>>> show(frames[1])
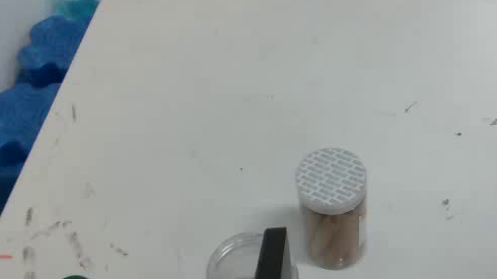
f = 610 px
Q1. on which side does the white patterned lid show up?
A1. right

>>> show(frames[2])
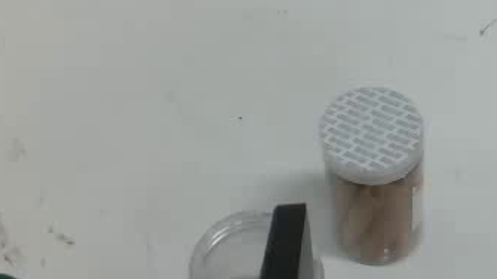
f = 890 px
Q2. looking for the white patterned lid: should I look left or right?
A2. right

